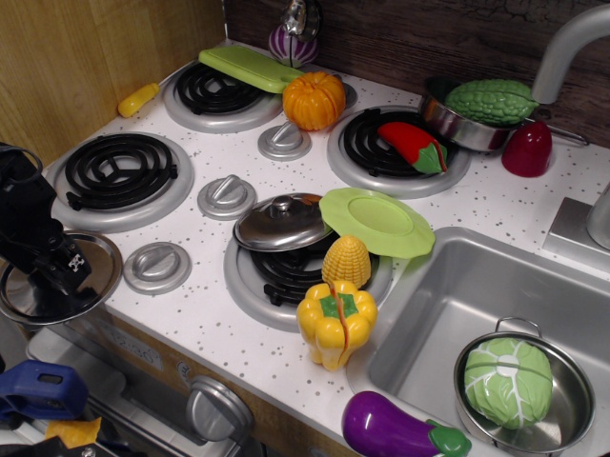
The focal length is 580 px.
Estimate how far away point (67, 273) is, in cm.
41.7
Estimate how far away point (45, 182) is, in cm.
40.7
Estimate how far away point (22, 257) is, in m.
0.455
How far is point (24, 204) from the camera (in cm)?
39.6
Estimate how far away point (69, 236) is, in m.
0.409
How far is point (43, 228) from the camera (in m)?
0.398
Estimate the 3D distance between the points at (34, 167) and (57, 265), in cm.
6.9
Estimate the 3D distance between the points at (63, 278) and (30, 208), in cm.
5.5
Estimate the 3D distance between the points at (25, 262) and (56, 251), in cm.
7.5
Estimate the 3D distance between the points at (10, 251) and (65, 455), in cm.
27.0
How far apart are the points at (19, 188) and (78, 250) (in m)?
0.057
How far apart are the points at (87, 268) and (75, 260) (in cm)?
4.4
